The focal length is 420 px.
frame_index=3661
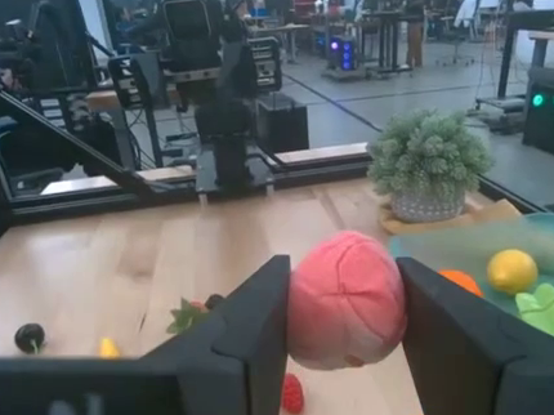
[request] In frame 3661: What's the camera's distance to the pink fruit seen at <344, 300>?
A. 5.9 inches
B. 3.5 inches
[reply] B
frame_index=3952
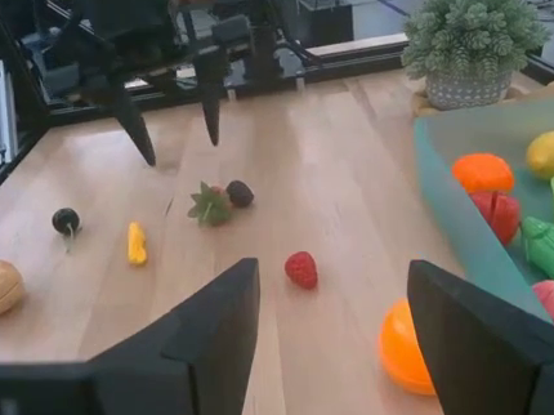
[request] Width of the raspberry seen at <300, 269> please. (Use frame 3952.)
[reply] 1.0 inches
